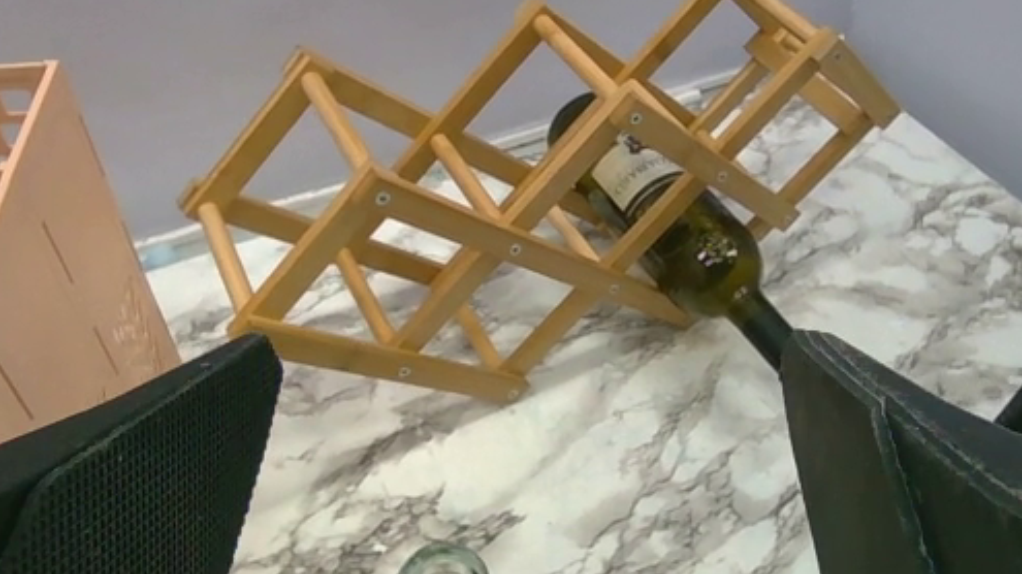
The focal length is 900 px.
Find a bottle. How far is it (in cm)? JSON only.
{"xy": [700, 259], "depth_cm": 61.6}
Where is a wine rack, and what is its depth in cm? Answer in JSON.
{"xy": [804, 67], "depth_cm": 56.8}
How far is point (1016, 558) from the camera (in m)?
0.08
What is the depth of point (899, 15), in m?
0.94
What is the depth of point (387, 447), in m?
0.61
